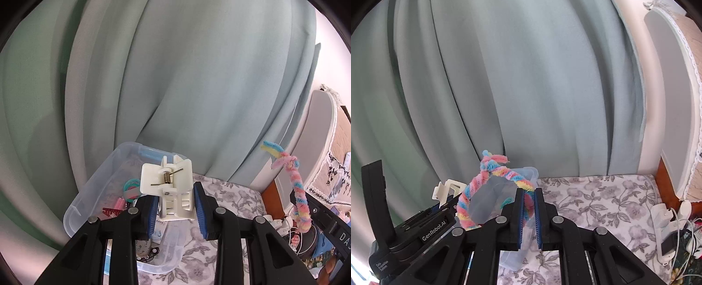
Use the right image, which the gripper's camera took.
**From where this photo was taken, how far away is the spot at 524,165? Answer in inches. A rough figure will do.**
around 22 in

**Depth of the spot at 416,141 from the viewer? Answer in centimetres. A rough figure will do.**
around 37 cm

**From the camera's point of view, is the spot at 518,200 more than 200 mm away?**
no

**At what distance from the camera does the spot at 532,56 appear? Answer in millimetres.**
around 335 mm

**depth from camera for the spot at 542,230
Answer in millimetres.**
around 67 mm

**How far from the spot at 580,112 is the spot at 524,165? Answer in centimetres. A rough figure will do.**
around 30 cm

